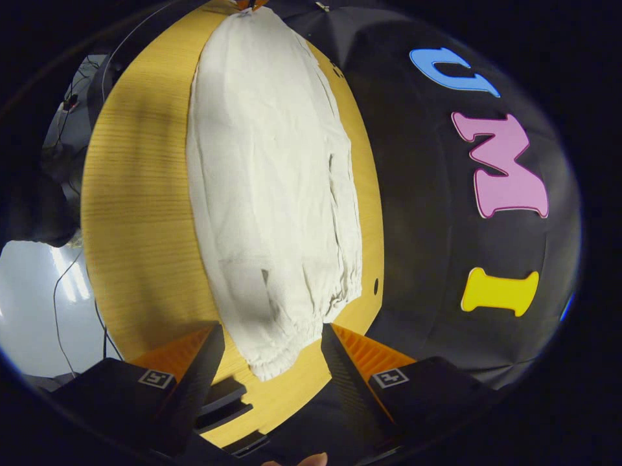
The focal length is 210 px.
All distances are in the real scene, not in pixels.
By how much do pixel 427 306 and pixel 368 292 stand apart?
0.319 m

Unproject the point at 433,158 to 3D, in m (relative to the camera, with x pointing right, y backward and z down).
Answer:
(0.425, -0.574, -0.280)

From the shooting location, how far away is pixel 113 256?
7.2 cm

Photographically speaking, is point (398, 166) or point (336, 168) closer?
point (336, 168)

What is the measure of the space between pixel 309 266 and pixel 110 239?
0.637 ft

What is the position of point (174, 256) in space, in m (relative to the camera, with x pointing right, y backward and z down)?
(-0.083, -0.107, 0.016)

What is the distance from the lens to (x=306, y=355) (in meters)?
0.249

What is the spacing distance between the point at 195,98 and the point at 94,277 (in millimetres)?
155

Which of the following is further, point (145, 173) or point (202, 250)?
point (202, 250)

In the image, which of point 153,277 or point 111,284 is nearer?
point 111,284

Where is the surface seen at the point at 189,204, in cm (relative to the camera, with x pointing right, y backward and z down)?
(-7.8, -11.8, -2.2)

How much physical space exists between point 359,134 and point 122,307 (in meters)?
0.726

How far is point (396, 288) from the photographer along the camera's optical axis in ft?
2.365

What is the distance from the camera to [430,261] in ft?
2.048

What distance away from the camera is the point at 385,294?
756 millimetres

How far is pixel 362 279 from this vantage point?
465mm

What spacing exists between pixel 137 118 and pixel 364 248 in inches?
19.13

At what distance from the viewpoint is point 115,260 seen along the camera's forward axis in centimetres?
7.3

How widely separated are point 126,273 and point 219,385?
0.444 feet

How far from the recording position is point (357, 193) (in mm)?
476

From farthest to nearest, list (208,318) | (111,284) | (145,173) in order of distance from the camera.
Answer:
(208,318) → (145,173) → (111,284)

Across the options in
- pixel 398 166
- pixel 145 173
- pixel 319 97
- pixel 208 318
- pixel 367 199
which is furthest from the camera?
pixel 398 166

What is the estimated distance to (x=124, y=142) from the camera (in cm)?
7.3
